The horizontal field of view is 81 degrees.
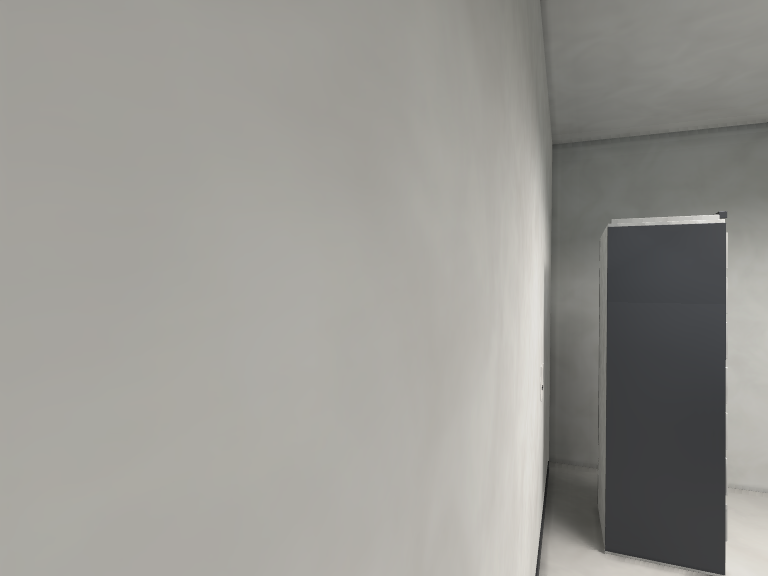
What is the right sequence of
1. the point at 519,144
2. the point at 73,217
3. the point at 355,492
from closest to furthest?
the point at 73,217 < the point at 355,492 < the point at 519,144

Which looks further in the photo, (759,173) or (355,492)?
(759,173)

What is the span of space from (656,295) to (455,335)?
98.03 inches

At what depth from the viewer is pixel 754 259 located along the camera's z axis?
362.5cm

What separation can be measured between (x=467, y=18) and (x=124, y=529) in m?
0.689

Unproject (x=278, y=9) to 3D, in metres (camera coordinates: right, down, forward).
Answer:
(-0.051, -0.135, 0.218)

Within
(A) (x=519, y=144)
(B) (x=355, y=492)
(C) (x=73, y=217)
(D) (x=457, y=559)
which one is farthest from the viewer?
(A) (x=519, y=144)

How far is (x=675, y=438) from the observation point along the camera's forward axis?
2.529 metres

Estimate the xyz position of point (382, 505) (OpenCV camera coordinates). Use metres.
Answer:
(-0.001, 0.168, 0.349)

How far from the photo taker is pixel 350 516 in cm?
29.6

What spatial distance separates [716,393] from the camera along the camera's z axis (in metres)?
2.464

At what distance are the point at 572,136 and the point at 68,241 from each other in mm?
4470

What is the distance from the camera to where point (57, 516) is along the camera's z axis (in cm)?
12.5

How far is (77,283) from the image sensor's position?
129mm

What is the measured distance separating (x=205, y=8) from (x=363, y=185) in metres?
0.152

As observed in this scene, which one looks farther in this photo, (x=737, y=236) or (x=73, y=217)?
(x=737, y=236)

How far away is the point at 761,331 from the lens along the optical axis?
3.595 m

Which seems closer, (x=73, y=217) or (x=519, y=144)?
(x=73, y=217)

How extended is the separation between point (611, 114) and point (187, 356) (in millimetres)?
4077

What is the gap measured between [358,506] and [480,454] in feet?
1.636

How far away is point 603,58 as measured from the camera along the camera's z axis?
2.719m

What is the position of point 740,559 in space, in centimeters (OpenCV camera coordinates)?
(207.3, 157.9, 261.9)

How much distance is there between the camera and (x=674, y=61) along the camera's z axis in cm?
273.7
